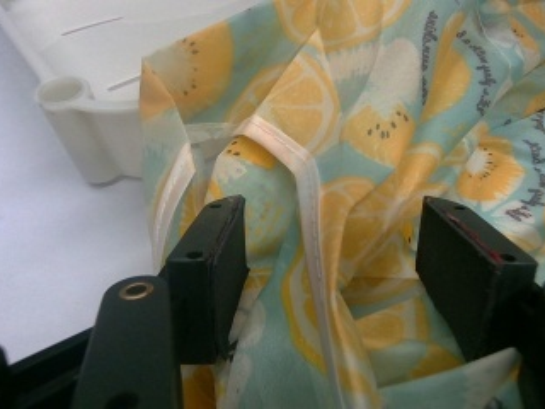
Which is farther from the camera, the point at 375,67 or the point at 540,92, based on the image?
the point at 540,92

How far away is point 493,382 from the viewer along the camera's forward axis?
0.213 ft

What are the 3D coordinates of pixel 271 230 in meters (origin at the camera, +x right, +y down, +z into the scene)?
(0.000, 0.007, 0.097)

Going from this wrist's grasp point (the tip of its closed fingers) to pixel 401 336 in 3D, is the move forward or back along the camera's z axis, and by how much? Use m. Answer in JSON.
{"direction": "back", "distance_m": 0.024}

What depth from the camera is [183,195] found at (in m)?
0.089

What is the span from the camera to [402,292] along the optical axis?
9.6 centimetres

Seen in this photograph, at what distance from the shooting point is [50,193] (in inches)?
5.73

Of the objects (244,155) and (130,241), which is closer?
(244,155)

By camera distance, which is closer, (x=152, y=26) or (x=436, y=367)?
(x=436, y=367)

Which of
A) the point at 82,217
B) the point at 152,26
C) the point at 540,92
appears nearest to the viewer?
the point at 82,217

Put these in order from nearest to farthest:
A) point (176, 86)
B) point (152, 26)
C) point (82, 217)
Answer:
1. point (176, 86)
2. point (82, 217)
3. point (152, 26)

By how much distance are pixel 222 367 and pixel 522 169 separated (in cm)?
14.2

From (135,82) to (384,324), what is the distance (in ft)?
0.535

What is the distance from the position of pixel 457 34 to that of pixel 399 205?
0.079m

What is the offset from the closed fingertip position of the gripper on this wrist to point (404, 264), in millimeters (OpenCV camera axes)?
(20, 9, -12)

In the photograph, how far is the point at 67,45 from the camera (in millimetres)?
207

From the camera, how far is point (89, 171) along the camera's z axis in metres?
0.140

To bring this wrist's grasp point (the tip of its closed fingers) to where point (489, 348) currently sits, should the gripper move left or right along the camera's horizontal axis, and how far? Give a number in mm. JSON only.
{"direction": "right", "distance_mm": 27}

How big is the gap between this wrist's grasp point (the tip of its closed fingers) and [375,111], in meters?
0.042

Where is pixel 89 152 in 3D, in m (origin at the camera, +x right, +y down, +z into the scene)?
(-0.064, -0.018, 0.133)

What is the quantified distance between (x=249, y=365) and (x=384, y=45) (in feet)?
0.359

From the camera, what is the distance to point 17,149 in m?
0.161

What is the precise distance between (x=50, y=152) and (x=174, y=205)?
102 millimetres

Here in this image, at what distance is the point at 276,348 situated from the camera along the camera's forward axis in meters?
0.074

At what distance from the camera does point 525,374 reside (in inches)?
2.51

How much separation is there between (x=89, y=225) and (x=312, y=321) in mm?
96

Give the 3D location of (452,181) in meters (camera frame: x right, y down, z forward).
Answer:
(0.067, -0.009, 0.134)
